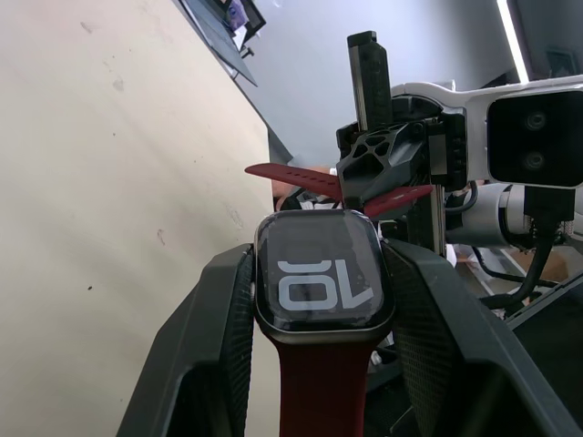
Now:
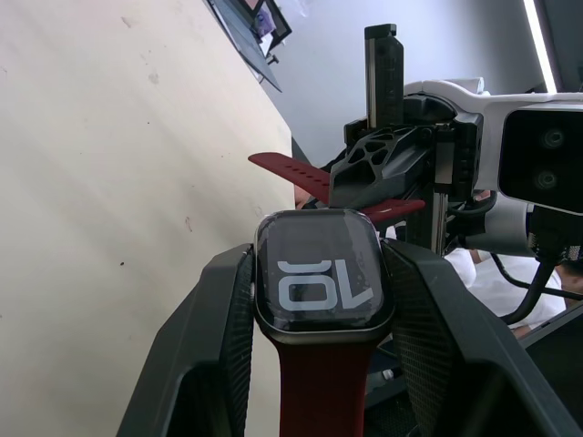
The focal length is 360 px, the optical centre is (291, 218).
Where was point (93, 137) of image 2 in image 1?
[54, 153]
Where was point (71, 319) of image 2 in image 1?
[37, 351]
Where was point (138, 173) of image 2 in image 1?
[106, 188]
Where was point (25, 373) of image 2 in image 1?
out of view
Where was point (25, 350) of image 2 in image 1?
out of view
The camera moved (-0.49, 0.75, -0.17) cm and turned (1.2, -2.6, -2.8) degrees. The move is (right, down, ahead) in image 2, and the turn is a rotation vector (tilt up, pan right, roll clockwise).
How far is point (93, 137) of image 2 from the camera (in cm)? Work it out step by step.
Same point in image 1: (54, 153)
Lens distortion: small
Without the rotation = (54, 153) rotated by (-1.2, 2.6, 2.8) degrees = (81, 152)
Disparity in y = 152 − 137 = 15 px
Pixels from centre = 152 − 218 = -66 px
Depth = (focal length × move down − pixels from centre × move ahead) ÷ disparity = (360 × 0.75 − (-66) × (-0.17)) ÷ 15 = (270 − 11.22) ÷ 15 = 258.78 ÷ 15 = 17.3 cm
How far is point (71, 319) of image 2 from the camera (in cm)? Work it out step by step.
Same point in image 1: (37, 351)
Lens distortion: small
Without the rotation = (37, 351) rotated by (-1.2, 2.6, 2.8) degrees = (53, 343)
Disparity in y = 343 − 319 = 24 px
Pixels from centre = 343 − 218 = 125 px
Depth = (focal length × move down − pixels from centre × move ahead) ÷ disparity = (360 × 0.75 − 125 × (-0.17)) ÷ 24 = (270 − (-21.25)) ÷ 24 = 291.25 ÷ 24 = 12.1 cm
